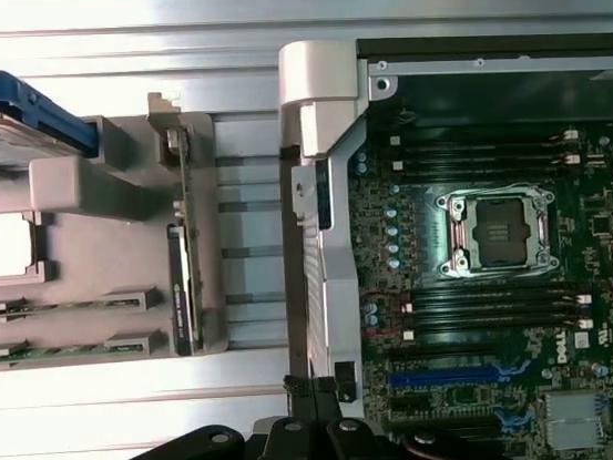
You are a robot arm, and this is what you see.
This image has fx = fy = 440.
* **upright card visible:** Yes.
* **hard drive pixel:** column 13, row 120
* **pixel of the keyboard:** Keyboard not found.
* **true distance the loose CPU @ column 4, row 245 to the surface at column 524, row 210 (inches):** 16.9
